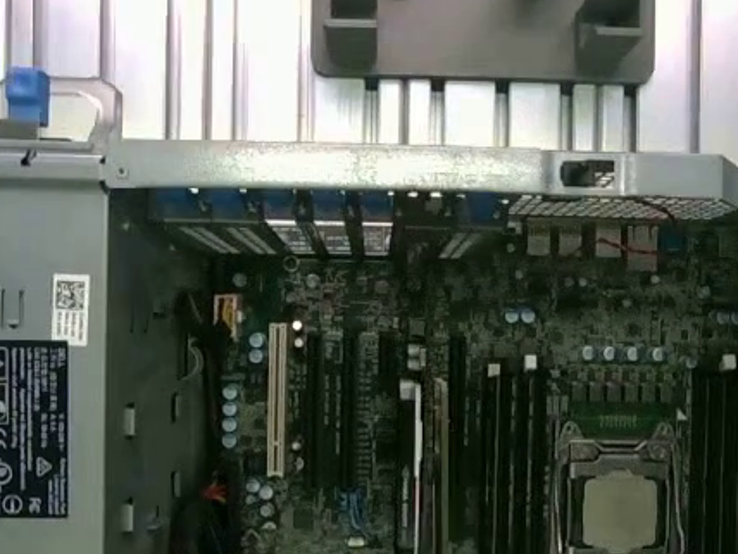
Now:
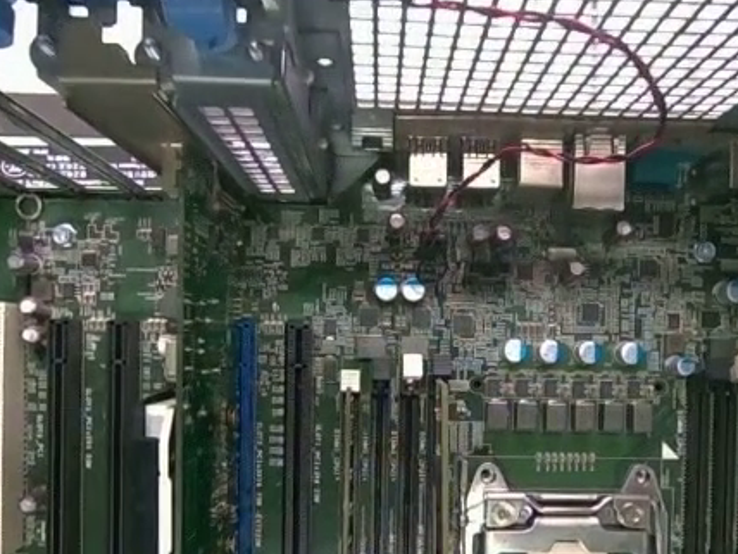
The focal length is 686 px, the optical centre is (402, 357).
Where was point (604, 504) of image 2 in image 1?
[641, 447]
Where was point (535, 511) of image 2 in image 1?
[600, 451]
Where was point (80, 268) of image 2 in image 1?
[322, 301]
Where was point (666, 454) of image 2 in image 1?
[679, 417]
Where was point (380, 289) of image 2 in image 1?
[507, 315]
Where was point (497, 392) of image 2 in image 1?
[576, 378]
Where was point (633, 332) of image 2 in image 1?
[659, 341]
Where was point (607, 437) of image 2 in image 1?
[644, 406]
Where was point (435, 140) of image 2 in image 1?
[542, 227]
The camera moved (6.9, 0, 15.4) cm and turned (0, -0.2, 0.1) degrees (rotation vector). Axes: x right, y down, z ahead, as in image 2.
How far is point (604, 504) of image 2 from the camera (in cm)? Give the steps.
Same point in image 1: (641, 447)
Lens distortion: small
Corrected for the turn = (641, 447) rotated by (0, 0.2, -0.1) degrees = (644, 447)
Disparity in y = 447 - 504 = -57 px
Pixels from centre = 447 - 357 = 90 px
Depth = (focal length · move down - pixels from centre · move ahead) / disparity = (686 · 0 - 90 · 15.4) / (-57) = (0 - 1386) / (-57) = -1386 / (-57) = 24.3 cm
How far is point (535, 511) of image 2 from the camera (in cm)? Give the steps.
Same point in image 1: (600, 451)
Lens distortion: small
Corrected for the turn = (600, 451) rotated by (0, 0.2, -0.1) degrees = (603, 451)
Disparity in x = 603 - 535 = 68 px
Pixels from centre = 603 - 402 = 201 px
Depth = (focal length · move right - pixels from centre · move ahead) / disparity = (686 · 6.9 - 201 · 15.4) / 68 = (4733.4 - 3095.4) / 68 = 1638 / 68 = 24.1 cm
